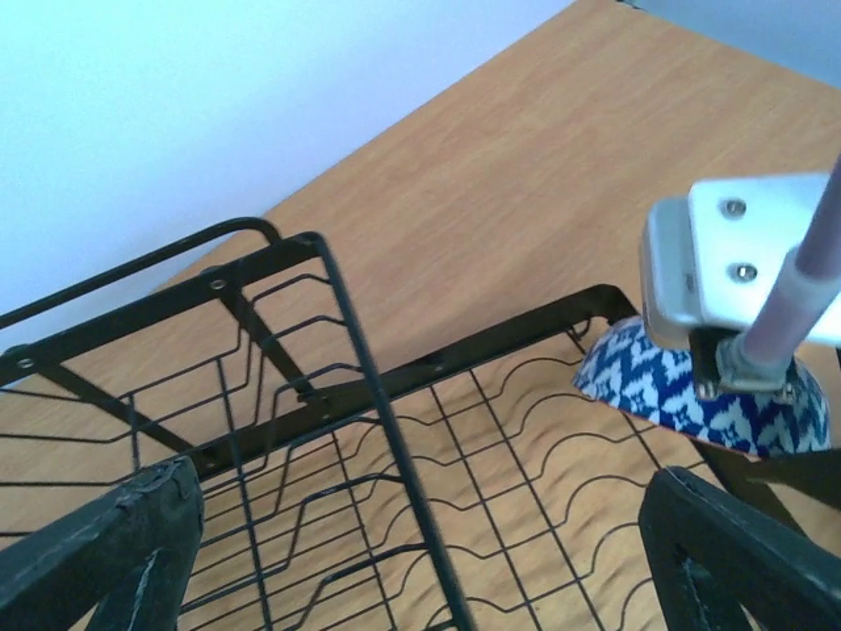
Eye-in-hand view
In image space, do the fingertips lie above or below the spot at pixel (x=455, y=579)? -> above
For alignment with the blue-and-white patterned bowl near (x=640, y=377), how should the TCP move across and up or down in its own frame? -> right: 9.5 centimetres, down: 5.1 centimetres
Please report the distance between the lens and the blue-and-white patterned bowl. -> around 22.2 centimetres
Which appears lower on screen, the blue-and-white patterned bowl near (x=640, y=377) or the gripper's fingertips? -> the gripper's fingertips
